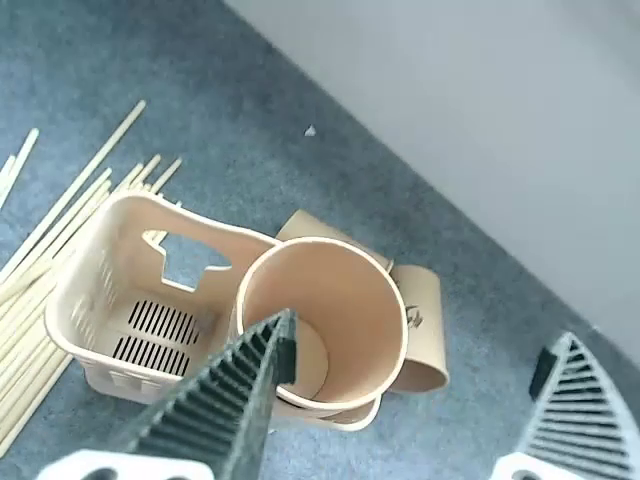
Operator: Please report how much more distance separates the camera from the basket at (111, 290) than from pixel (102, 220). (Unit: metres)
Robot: 0.08
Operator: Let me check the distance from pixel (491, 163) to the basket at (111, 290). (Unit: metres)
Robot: 0.35
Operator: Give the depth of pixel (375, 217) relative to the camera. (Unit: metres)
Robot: 0.45
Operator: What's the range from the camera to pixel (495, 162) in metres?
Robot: 0.44
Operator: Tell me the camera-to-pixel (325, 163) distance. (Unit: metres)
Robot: 0.45
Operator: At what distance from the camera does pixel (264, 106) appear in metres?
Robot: 0.45
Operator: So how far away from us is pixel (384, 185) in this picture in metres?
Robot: 0.47
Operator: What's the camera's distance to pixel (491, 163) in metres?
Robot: 0.44
